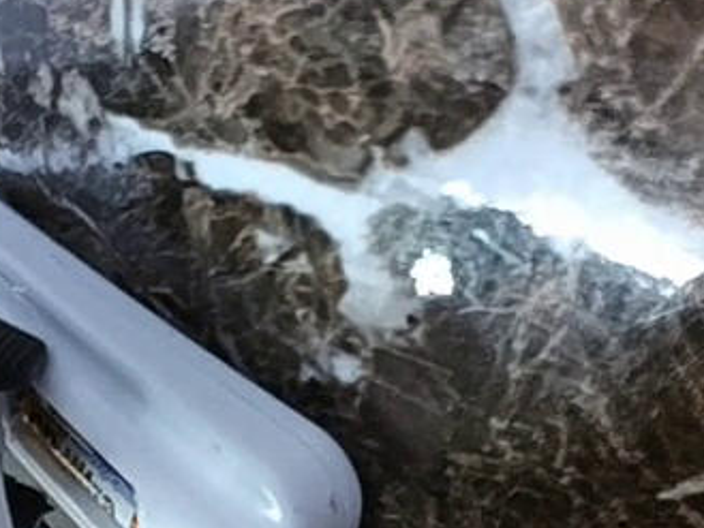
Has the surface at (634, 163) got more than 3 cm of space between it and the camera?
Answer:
Yes.
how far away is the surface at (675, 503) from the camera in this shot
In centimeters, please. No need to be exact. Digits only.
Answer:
7
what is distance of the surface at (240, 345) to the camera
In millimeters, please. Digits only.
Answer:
106
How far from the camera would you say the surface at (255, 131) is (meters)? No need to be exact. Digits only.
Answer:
0.09
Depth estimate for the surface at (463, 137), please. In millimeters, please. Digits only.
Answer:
72
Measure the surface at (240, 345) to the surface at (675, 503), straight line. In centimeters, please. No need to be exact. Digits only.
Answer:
6
